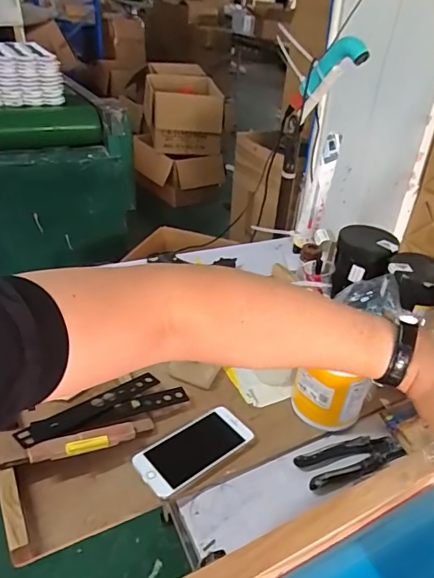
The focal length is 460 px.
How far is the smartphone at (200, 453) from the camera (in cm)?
61.8
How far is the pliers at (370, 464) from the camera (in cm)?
63.7
